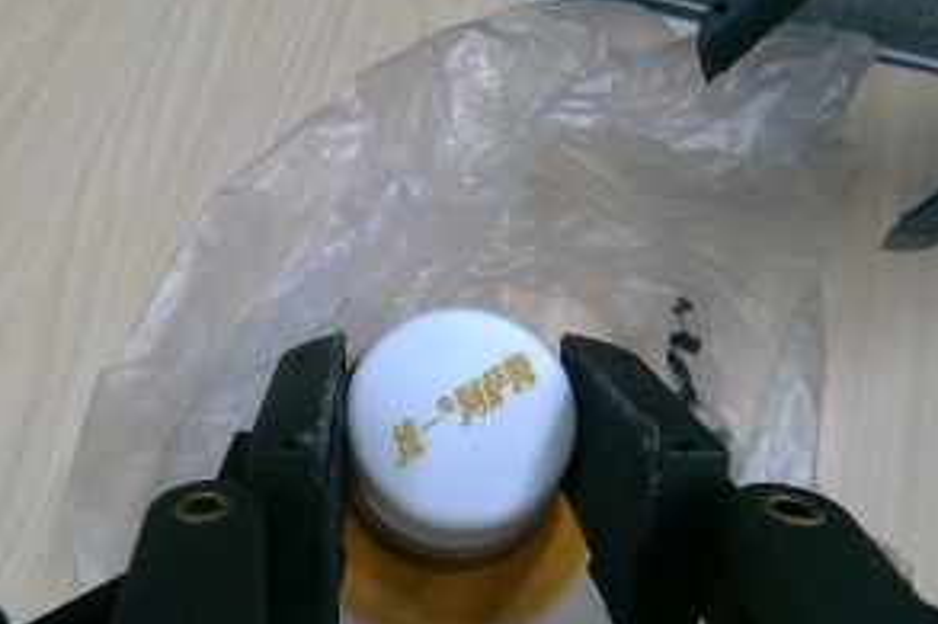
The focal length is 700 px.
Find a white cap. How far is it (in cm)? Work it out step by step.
Pixel: (452, 424)
Edges: (350, 435), (574, 435)
Span in the image = 574 - 350 = 224 px
Actual span ~ 3.0 cm
Distance from the camera = focal length * actual span / span in the image = 700 * 3.0 / 224 = 9.4 cm
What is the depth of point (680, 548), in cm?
7.7
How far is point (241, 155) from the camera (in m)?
0.304
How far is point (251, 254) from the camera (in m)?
0.225
